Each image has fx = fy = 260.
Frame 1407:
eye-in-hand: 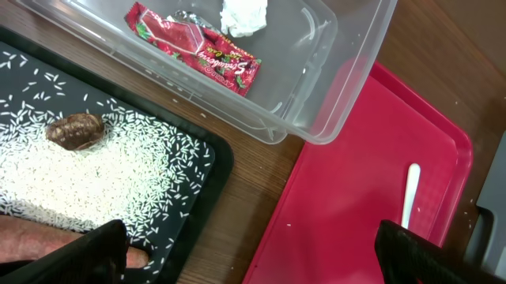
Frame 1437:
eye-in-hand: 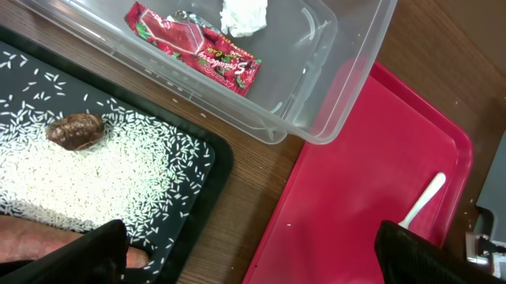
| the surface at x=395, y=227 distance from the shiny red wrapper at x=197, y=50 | 24 cm |
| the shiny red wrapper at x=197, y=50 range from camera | 26 cm |
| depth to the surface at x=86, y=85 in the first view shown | 24 cm |
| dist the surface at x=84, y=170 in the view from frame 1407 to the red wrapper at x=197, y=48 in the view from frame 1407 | 16 cm |
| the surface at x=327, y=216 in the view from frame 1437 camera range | 34 cm |
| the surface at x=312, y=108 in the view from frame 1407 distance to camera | 30 cm |
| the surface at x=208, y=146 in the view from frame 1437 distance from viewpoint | 28 cm |
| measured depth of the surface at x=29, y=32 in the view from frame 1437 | 23 cm |
